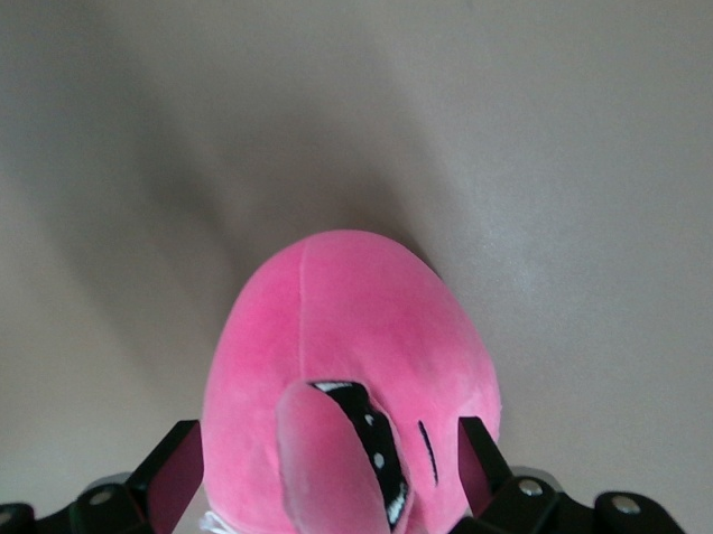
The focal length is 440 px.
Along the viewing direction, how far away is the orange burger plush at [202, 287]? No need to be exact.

not found

